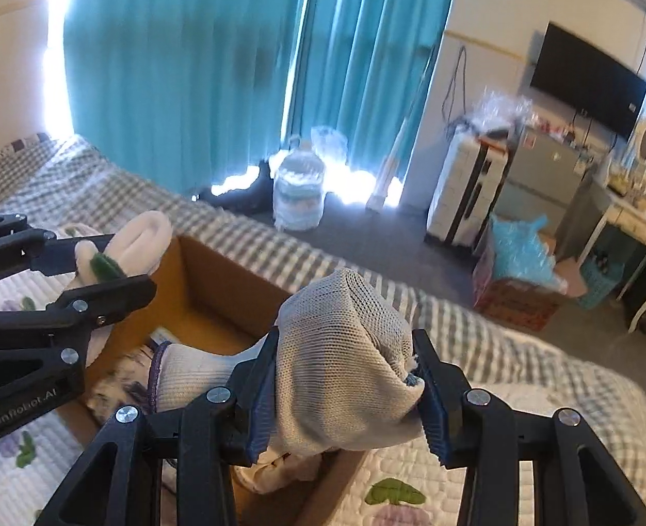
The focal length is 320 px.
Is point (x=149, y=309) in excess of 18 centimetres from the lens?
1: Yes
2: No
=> 1
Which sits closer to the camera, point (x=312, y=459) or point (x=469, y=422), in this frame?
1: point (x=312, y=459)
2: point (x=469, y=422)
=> 2
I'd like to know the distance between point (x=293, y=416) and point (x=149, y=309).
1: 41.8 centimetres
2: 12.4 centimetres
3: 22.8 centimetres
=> 3
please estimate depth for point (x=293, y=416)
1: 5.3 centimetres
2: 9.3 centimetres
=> 2
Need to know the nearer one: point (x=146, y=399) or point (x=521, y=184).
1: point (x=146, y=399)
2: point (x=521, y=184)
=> 1
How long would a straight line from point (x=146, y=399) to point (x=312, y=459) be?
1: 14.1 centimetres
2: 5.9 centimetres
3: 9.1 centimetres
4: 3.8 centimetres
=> 1
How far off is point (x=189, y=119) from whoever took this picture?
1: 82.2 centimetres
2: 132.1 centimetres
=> 2
